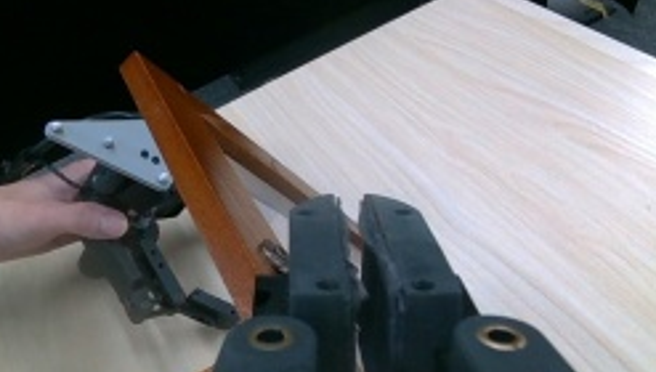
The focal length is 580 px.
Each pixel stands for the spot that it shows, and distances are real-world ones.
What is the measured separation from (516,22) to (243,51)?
0.66m

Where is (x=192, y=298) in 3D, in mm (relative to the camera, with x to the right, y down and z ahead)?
(-85, 71, 356)

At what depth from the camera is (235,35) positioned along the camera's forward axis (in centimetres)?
109.7

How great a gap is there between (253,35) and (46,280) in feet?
2.50

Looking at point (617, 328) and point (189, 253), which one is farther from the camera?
point (189, 253)

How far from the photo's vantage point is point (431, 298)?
0.08 m

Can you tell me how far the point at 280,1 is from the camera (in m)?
1.11

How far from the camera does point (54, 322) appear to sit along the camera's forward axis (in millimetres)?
421

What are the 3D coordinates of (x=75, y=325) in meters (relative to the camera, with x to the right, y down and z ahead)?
(-0.188, 0.104, 0.415)

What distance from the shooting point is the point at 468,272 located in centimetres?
38.1

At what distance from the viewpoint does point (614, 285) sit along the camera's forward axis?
35.5cm

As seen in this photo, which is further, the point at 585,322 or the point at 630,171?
the point at 630,171

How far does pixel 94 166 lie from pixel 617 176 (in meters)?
0.36

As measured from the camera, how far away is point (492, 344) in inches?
2.79

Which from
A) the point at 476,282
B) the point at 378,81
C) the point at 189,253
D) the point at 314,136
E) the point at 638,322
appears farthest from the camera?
the point at 378,81

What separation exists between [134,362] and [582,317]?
0.947 ft

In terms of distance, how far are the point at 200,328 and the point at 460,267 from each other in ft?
0.60

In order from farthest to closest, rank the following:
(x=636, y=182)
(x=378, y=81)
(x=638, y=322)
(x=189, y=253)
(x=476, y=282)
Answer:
(x=378, y=81) > (x=189, y=253) > (x=636, y=182) > (x=476, y=282) > (x=638, y=322)

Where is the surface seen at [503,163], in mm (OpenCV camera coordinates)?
(132, -17, 445)

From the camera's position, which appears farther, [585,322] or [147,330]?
[147,330]

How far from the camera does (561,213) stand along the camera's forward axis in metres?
0.40

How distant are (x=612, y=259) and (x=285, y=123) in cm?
29.4

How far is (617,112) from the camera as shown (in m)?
0.46
